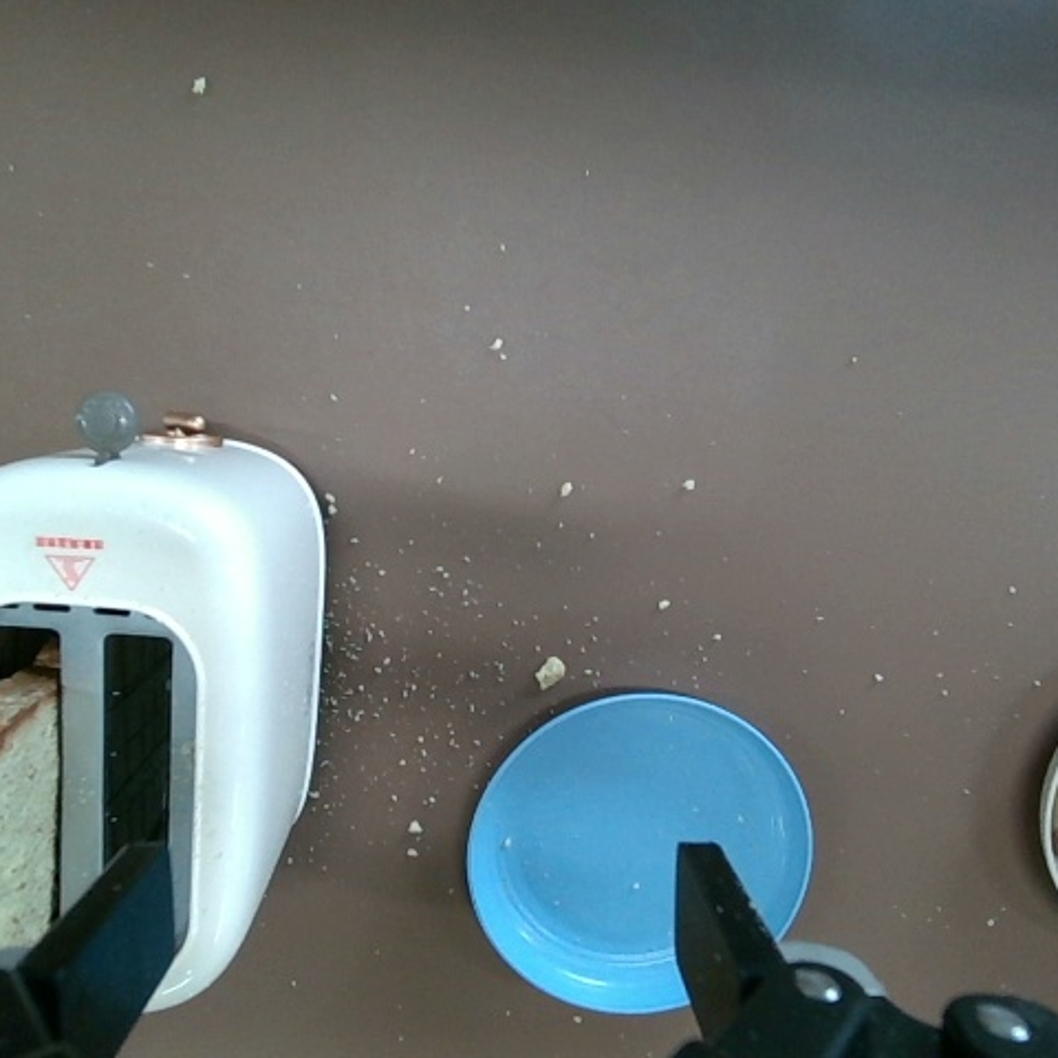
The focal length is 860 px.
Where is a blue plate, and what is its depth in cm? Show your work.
Pixel: (585, 816)
Endpoints: (496, 949), (776, 749)
Apparent span = sqrt((776 - 496)**2 + (949 - 749)**2) = 344 px
True span ~ 19.8 cm
Distance = focal length * true span / apparent span = 860 * 19.8 / 344 = 49.5 cm
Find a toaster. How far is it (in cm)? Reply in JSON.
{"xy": [162, 552], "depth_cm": 30.9}
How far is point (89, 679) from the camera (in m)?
0.320
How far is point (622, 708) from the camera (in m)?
0.481
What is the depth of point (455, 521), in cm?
47.4
